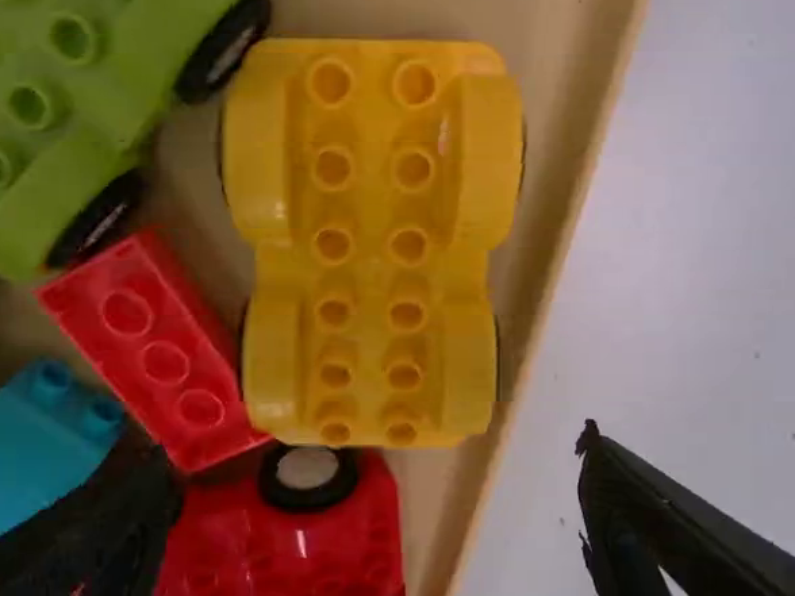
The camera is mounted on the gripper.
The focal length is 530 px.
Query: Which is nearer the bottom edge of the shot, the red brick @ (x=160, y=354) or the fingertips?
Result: The fingertips.
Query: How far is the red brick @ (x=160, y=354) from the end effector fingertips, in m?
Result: 0.069 m.
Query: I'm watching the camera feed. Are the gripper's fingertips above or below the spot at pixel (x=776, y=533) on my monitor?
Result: Above.
